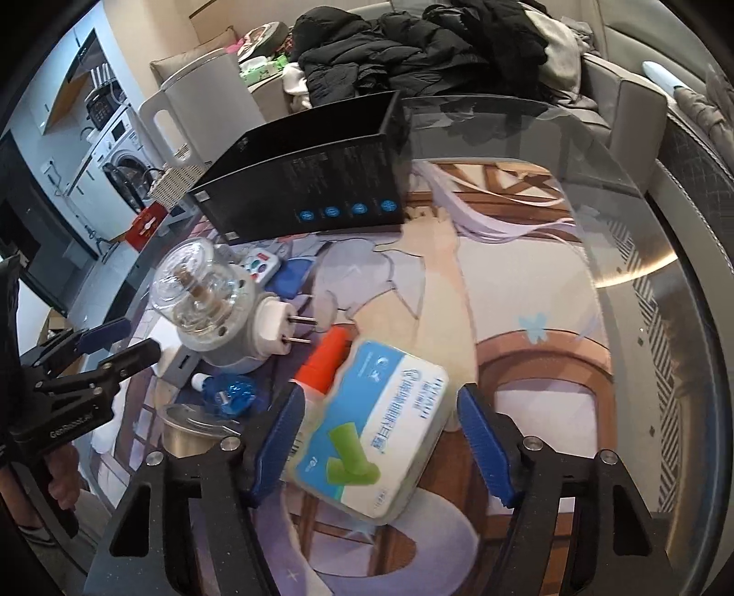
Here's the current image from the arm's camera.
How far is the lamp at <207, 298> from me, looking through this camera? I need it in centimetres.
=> 11.0 centimeters.
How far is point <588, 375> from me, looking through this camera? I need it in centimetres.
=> 11.5 centimeters.
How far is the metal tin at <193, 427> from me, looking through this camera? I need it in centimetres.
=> 10.6 centimeters.
